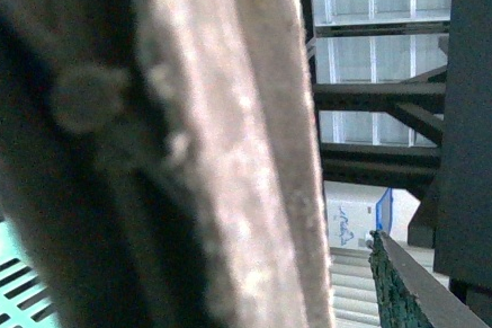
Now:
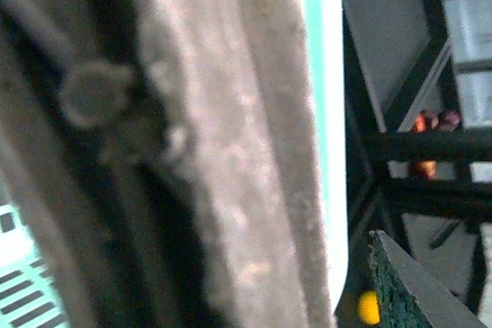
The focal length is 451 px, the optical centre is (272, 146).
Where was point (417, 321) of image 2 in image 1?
on the gripper
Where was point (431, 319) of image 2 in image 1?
on the gripper
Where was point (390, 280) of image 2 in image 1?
on the gripper
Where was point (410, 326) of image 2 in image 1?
on the gripper
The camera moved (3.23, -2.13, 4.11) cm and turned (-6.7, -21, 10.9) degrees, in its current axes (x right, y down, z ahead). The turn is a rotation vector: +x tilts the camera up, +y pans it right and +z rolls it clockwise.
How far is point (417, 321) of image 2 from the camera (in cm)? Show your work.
In image 1: it moves with the camera, so can't triangulate
Estimated depth ≈ 7.9 cm
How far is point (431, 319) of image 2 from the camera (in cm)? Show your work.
In image 1: it moves with the camera, so can't triangulate
Estimated depth ≈ 7.4 cm
